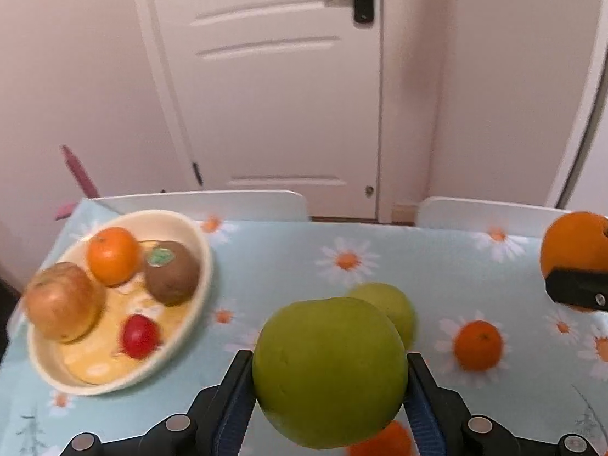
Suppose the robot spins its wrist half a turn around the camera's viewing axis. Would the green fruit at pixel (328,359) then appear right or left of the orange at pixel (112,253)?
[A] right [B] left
B
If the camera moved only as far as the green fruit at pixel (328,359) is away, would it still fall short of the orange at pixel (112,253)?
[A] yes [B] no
A
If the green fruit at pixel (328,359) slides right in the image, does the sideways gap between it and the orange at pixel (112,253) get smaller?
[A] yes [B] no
B
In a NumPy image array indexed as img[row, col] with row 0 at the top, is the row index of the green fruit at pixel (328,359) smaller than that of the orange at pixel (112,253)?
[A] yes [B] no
B
